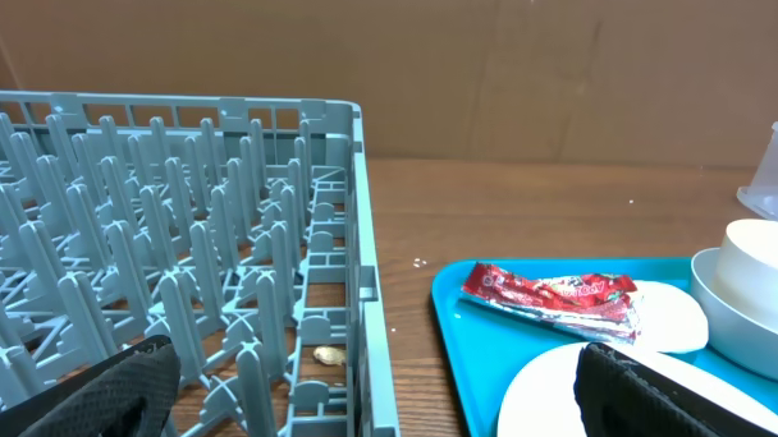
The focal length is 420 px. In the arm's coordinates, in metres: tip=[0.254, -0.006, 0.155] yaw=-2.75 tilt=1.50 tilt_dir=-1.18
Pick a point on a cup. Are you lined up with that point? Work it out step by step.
Cup: pixel (750, 286)
Going straight down, the gripper lands: below the picture
Gap right in the picture ≈ 0.259 m
Gap up in the picture ≈ 0.154 m
Picture right, in the arm's axes = (cos(yaw), sin(yaw)) = (cos(-2.75), sin(-2.75)) = (-0.924, -0.382)
Picture up, in the arm's axes = (-sin(yaw), cos(yaw)) = (0.382, -0.924)
Move = gap right × picture right + gap up × picture up = 0.259 × (-0.924, -0.382) + 0.154 × (0.382, -0.924) = (-0.180, -0.241) m
Target = tip + move = (0.254, -0.006) + (-0.180, -0.241) = (0.074, -0.247) m
Length of the move = √((-0.180)² + (-0.241)²) = 0.301 m
Lined up (within 0.02 m)? 0.301 ≥ 0.02, so no
